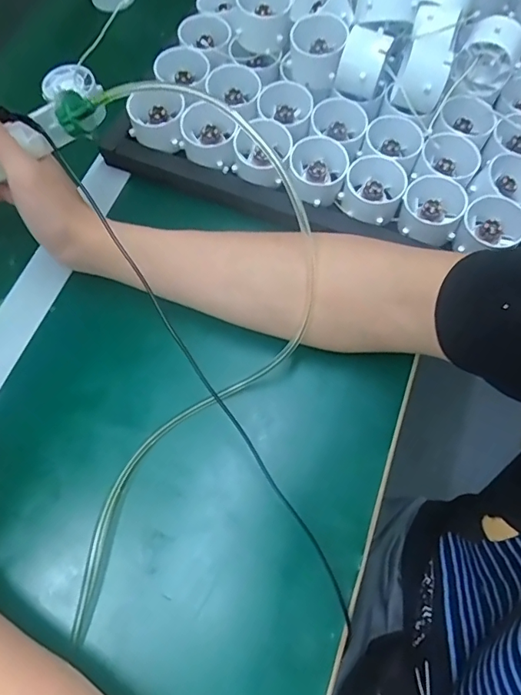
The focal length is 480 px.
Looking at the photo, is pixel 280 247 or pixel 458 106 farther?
pixel 458 106

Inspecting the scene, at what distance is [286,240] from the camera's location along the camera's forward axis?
34.3cm

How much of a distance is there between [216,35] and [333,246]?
278 mm

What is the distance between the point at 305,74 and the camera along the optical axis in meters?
0.43

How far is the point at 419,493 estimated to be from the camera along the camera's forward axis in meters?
0.58

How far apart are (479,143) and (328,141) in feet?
0.42

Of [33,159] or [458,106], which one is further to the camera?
[458,106]

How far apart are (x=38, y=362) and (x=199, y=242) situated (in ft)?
0.53

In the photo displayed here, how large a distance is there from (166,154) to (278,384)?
0.788 feet

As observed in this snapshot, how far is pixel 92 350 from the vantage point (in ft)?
1.29

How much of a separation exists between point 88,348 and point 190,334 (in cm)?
8.6

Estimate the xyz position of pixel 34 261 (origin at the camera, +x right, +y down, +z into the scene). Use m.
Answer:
(-0.198, -0.075, 0.421)

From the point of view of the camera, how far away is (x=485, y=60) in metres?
0.40

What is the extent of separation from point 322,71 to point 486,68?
0.14 meters

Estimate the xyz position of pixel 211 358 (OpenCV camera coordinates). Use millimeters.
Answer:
(-39, 9, 379)

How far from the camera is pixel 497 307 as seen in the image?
0.27 metres

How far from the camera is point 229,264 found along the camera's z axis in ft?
1.15

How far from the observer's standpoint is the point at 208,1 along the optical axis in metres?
0.48

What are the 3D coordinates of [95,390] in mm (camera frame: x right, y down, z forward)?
(-133, 34, 387)

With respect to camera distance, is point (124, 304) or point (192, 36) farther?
point (192, 36)

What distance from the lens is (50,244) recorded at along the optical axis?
36.2 cm

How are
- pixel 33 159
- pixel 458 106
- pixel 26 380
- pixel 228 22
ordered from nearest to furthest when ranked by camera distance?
pixel 33 159 < pixel 26 380 < pixel 458 106 < pixel 228 22

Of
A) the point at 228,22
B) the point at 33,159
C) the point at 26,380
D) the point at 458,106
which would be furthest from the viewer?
the point at 228,22
